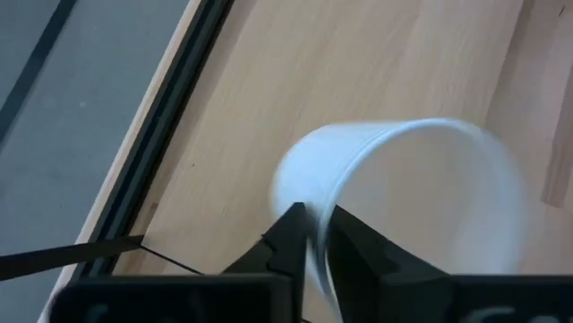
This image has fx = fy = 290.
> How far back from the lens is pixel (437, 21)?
24.1 cm
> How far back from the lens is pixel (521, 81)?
27.4 cm
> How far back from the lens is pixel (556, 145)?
26.2 cm
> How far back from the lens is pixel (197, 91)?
26.7 cm
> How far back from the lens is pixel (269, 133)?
24.9 cm
